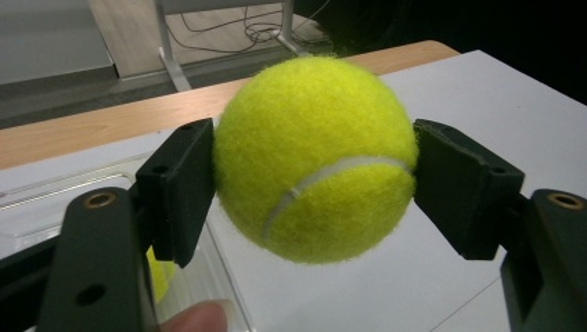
How about the yellow tennis ball at (314, 157), does it exceed 4 cm across?
[1] No [2] Yes
Answer: [2] Yes
Where along the depth axis is the yellow tennis ball at (314, 157), counting from the camera?
[1] 10.5 cm [2] 6.6 cm
Answer: [2] 6.6 cm
